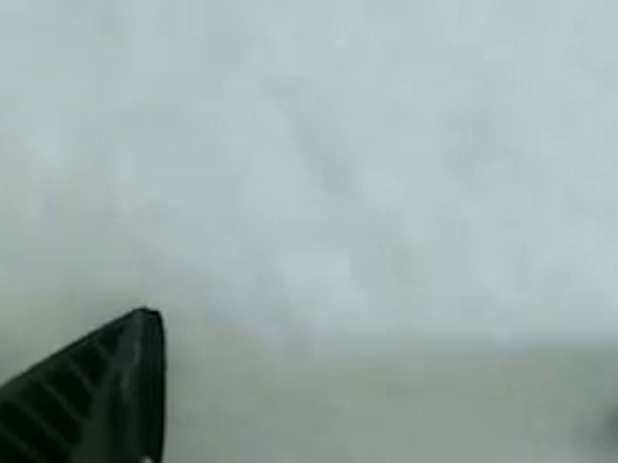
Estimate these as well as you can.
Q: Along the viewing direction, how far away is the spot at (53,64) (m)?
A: 0.118 meters
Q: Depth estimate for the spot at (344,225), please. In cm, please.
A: 12.2 centimeters
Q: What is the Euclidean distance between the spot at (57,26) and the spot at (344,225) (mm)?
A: 41 millimeters
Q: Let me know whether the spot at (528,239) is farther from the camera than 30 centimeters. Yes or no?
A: no
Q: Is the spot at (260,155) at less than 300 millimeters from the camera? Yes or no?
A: yes
